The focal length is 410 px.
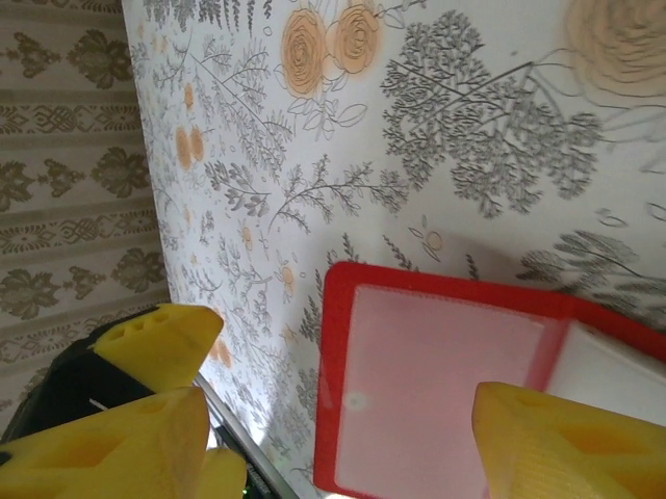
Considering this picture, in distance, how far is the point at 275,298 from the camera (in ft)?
0.931

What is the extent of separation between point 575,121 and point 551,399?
0.074 meters

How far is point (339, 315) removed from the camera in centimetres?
13.3

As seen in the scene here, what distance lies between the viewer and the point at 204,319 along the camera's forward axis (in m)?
0.219

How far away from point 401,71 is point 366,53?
0.021 m

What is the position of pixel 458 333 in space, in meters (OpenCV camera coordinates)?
(0.038, 0.026, 0.126)

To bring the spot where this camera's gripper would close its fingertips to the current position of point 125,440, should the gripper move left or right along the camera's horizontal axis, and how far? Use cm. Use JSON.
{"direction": "left", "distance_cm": 3.7}

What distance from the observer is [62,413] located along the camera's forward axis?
0.189m

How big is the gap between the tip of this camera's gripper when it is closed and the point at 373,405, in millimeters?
56

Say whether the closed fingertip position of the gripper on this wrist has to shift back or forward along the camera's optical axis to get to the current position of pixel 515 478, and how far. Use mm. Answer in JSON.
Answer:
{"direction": "back", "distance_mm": 20}

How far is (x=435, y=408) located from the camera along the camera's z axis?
0.453 feet

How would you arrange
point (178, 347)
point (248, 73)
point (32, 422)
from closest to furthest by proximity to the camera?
1. point (32, 422)
2. point (178, 347)
3. point (248, 73)

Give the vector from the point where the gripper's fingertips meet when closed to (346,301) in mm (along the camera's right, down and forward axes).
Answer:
(2, -19, 37)

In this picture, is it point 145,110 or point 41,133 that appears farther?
point 41,133

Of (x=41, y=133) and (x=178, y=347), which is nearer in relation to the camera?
(x=178, y=347)

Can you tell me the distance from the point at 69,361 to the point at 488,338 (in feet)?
0.653

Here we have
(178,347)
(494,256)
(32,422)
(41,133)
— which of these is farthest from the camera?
(41,133)

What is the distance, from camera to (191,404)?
0.085 metres

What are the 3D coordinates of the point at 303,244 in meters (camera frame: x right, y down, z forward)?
(-0.019, -0.003, 0.237)

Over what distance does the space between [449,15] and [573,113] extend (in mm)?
54

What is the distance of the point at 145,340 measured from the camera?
21.1 centimetres

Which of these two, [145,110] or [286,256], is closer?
[286,256]

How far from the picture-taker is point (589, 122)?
0.106 metres

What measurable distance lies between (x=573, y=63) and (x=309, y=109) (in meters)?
0.126

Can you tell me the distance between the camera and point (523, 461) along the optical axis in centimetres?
7.0

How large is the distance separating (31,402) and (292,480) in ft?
0.701

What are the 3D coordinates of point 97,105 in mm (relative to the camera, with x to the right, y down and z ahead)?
(-307, -185, 517)
